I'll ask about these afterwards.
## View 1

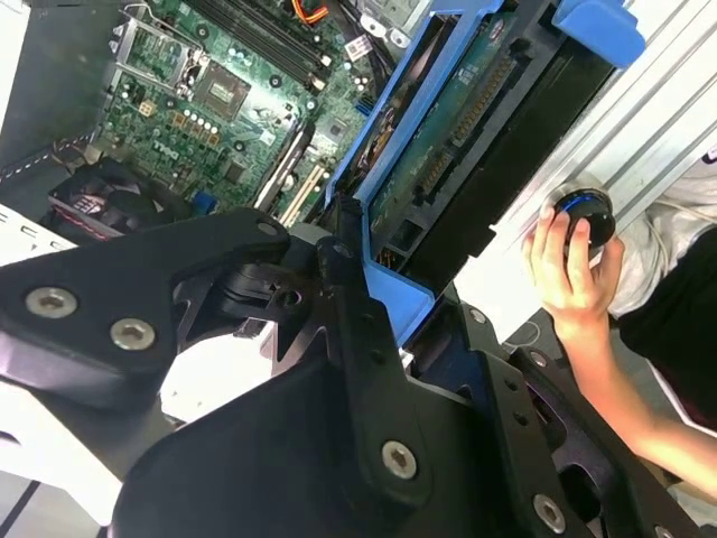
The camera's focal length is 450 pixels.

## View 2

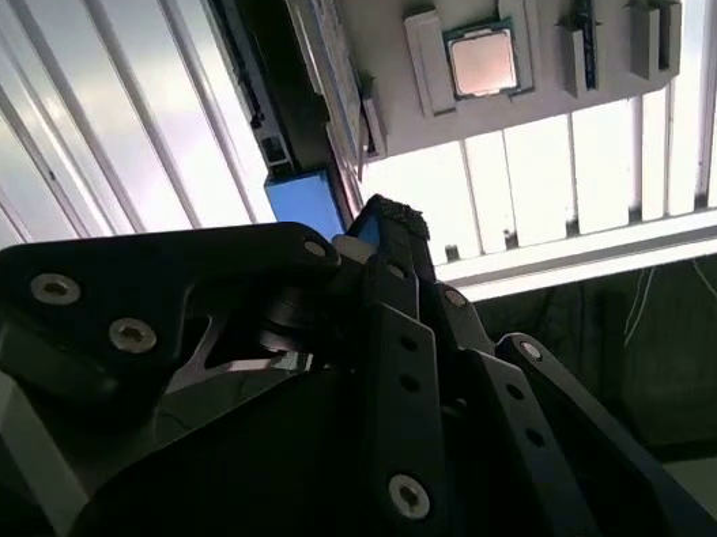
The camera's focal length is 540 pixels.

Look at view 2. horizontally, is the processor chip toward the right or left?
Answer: right
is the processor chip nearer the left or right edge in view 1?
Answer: left
